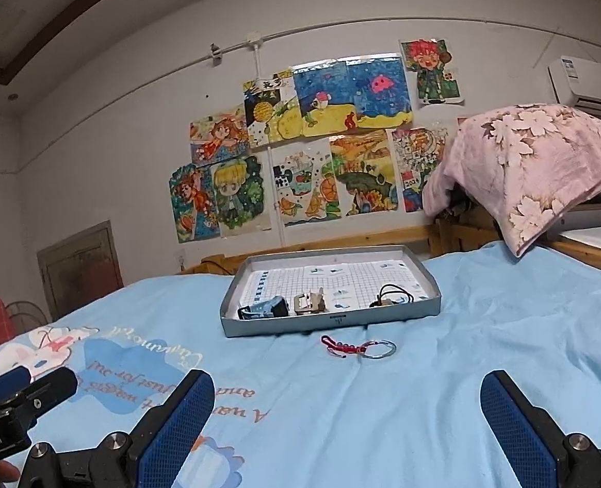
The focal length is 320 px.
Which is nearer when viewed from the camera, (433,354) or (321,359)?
(433,354)

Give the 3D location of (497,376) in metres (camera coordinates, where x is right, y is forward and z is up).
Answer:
(0.063, 0.081, -0.042)

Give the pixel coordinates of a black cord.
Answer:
[393, 290]

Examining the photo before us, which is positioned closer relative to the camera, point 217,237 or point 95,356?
point 95,356

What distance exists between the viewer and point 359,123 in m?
1.327

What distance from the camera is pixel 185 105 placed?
1.462 metres

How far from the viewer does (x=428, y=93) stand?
125.2 cm

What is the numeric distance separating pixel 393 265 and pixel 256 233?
91.2cm

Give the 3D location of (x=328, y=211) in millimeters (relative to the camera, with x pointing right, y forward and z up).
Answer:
(121, 1397, 144)

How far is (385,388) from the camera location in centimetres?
26.9

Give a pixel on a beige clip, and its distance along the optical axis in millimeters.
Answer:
[309,301], 500 millimeters

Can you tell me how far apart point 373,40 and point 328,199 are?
824 millimetres

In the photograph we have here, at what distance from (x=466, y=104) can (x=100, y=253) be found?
83.54 inches

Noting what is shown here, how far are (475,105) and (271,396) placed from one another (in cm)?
147.8

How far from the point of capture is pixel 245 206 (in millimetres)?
1460

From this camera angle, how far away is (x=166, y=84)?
57.91 inches

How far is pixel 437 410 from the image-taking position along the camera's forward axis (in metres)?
0.213

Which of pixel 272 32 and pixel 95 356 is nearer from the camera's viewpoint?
pixel 95 356

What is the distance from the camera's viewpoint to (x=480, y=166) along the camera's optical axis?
65.5cm

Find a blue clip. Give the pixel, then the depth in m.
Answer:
(265, 306), 0.476 m
